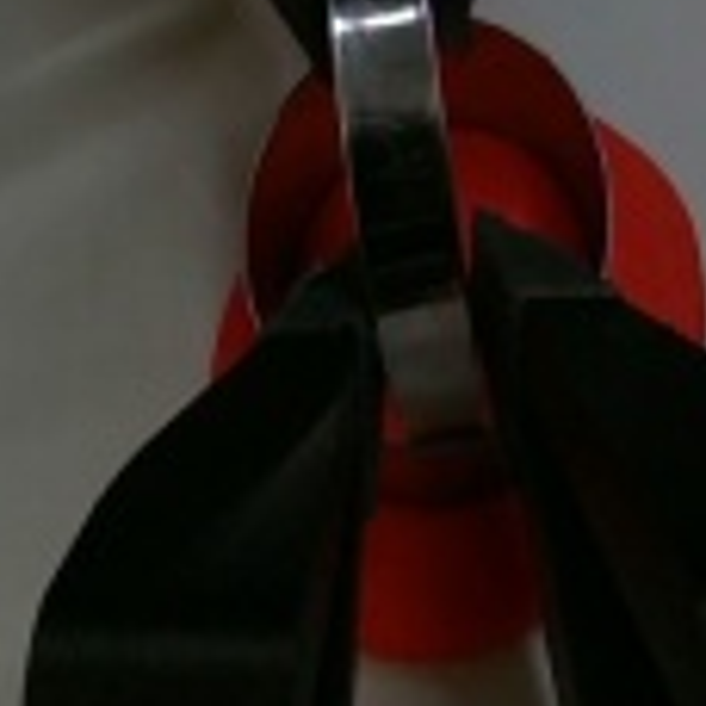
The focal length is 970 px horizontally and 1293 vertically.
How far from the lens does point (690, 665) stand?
0.246 feet

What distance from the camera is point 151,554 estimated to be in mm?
82

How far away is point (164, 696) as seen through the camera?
73mm

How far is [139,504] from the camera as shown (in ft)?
0.293

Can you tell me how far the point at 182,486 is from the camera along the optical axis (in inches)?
3.62

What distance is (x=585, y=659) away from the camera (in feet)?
0.373

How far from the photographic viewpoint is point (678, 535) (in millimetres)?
80

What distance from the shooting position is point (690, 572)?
7.6 centimetres

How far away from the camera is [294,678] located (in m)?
0.074
